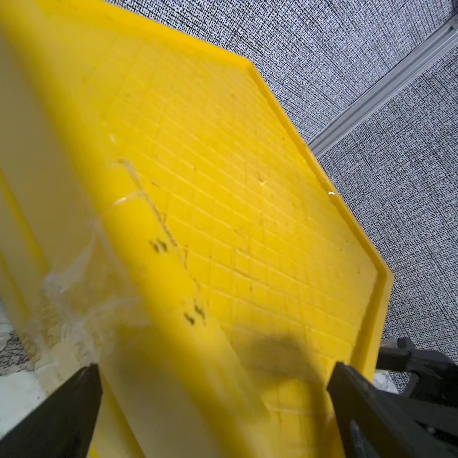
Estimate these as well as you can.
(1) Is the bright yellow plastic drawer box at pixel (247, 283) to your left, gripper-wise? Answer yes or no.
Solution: no
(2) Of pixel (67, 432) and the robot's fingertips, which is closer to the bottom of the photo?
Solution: pixel (67, 432)
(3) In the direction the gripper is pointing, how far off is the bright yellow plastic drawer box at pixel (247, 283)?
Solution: 17 millimeters
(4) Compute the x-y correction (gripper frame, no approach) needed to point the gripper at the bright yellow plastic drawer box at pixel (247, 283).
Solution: 14 millimeters right, then 28 millimeters up
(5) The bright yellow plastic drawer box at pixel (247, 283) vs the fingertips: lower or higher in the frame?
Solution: higher
